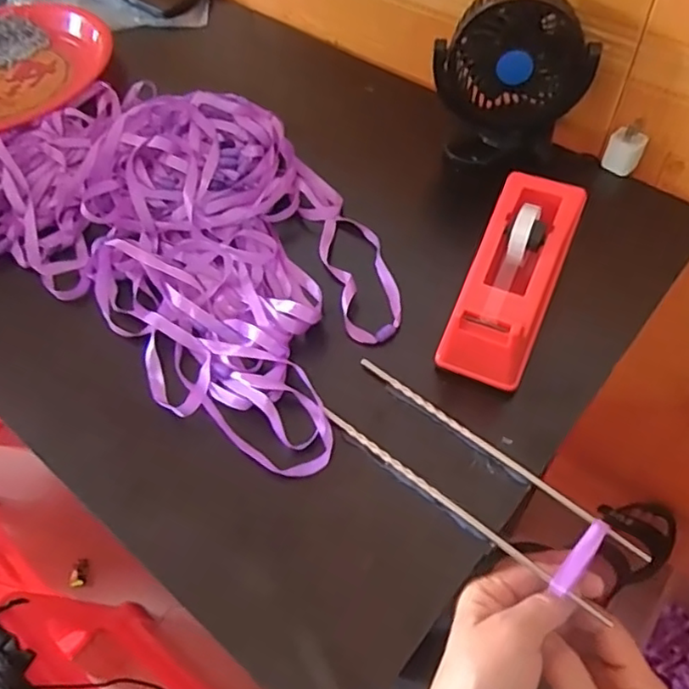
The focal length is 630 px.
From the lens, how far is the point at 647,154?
0.560 meters

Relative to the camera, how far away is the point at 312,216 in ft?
1.805

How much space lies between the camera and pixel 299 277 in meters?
0.514

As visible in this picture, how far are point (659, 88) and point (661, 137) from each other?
44 millimetres

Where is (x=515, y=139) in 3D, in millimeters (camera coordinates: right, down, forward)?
(156, -187, 573)

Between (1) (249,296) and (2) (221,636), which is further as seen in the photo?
(1) (249,296)

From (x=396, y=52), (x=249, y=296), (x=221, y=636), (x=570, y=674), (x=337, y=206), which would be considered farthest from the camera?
(x=396, y=52)

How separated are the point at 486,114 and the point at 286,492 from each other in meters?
0.373

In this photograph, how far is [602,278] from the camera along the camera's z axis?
0.510 m

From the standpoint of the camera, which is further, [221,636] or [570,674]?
[221,636]

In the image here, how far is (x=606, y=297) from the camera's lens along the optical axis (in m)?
0.500

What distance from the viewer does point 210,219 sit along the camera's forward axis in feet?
1.734

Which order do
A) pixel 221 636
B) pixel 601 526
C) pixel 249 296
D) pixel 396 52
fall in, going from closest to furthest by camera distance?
pixel 601 526, pixel 221 636, pixel 249 296, pixel 396 52

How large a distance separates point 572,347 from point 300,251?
0.798 ft

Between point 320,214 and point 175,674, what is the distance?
96.6 cm

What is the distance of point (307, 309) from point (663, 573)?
78.1 cm

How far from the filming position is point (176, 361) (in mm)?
480

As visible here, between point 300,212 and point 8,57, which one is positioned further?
point 8,57

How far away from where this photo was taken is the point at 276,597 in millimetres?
436

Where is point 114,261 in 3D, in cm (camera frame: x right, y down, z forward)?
(-18.9, -6.8, 51.8)

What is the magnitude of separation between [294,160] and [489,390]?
0.275 meters

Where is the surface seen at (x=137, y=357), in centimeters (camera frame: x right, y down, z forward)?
(-15.9, 1.0, 48.2)

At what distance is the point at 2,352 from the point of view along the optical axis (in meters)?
0.502
